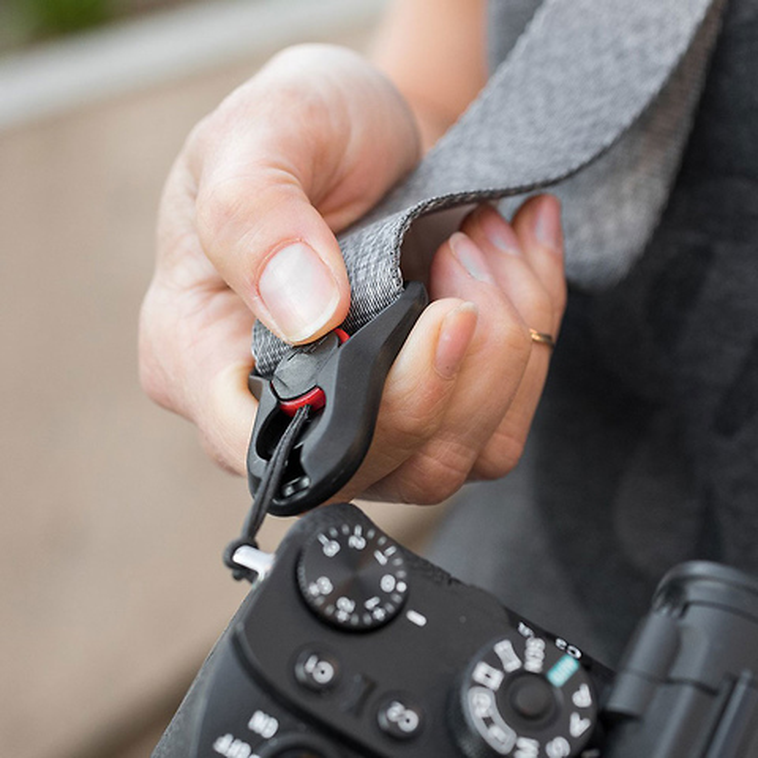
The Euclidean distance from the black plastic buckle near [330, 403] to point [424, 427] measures 25 millimetres.
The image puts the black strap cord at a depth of 222 millimetres.
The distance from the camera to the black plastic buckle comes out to 225 millimetres.
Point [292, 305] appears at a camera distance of 244 millimetres.
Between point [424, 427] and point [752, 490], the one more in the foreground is point [424, 427].
